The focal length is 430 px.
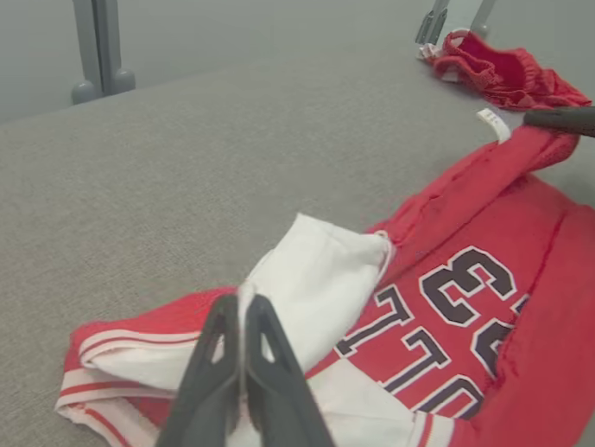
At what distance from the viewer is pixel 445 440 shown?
20.8 cm

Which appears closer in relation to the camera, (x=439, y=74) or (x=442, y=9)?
(x=439, y=74)

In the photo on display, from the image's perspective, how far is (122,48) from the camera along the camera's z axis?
2.211 feet

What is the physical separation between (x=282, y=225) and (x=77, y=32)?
50.3 centimetres

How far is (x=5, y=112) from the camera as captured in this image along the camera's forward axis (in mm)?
567

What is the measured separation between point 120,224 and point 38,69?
1.486ft

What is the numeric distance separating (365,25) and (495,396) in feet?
3.329

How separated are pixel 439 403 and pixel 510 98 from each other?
420mm

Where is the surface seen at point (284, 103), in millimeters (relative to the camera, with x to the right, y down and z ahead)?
(-14, -118, 428)

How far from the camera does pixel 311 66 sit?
0.516 metres

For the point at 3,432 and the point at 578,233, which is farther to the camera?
the point at 578,233

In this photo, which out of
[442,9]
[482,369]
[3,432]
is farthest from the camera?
[442,9]

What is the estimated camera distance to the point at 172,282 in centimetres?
24.3

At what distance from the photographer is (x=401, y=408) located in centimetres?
21.5

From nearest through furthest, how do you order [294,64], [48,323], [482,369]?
[48,323] → [482,369] → [294,64]

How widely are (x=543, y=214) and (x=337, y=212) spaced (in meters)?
0.184

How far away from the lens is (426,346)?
257 mm

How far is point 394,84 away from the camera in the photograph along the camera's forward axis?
515 mm

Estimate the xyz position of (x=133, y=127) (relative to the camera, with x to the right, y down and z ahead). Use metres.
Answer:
(-0.141, -0.083, 0.357)

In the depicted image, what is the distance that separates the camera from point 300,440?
0.213 ft

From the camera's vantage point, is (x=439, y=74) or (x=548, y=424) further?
(x=439, y=74)

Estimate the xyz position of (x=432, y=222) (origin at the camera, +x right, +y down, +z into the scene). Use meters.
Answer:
(0.093, 0.000, 0.311)
